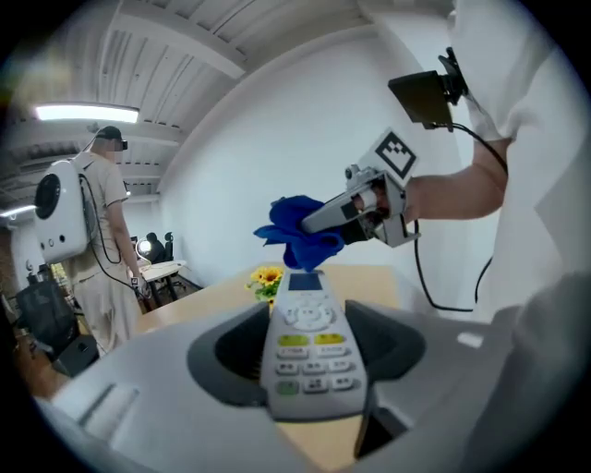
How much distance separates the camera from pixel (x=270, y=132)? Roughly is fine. The depth is 95 cm.
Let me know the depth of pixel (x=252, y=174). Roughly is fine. 110 cm.
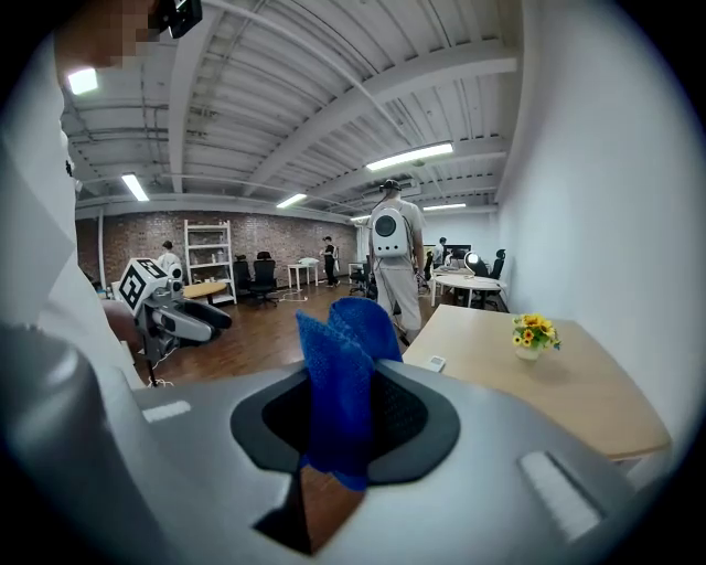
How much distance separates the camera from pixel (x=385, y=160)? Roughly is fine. The depth is 181 cm.
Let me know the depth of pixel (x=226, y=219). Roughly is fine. 339 cm.
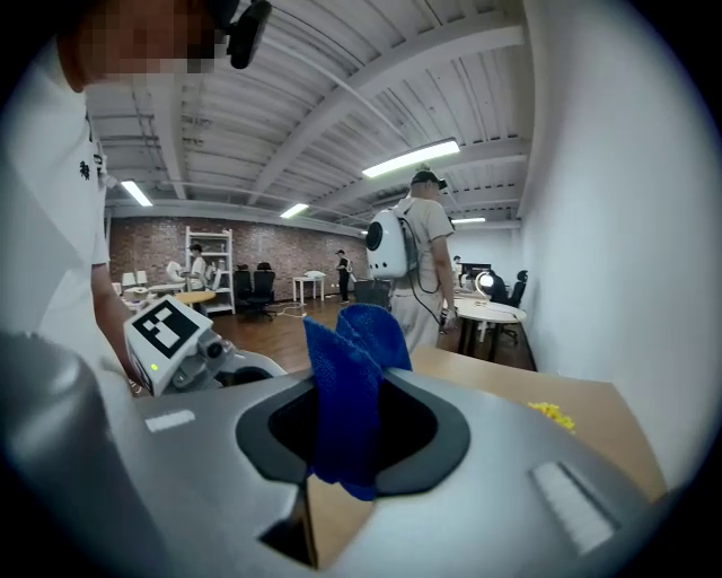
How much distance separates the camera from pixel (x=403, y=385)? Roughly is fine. The depth is 8 cm.
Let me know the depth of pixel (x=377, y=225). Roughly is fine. 100 cm.
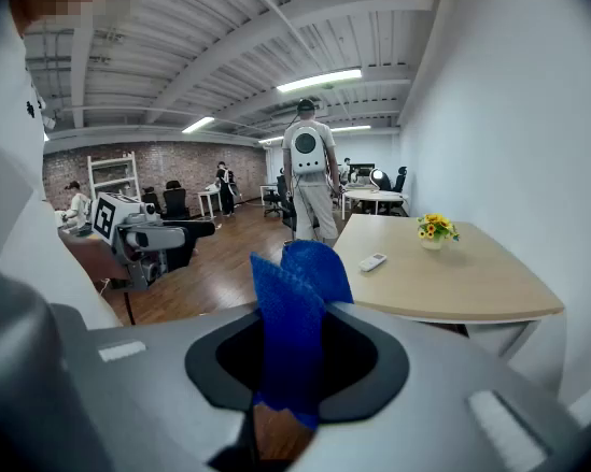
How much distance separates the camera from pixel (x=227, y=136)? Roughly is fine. The depth is 429 cm.
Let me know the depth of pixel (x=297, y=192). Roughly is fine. 161 cm.
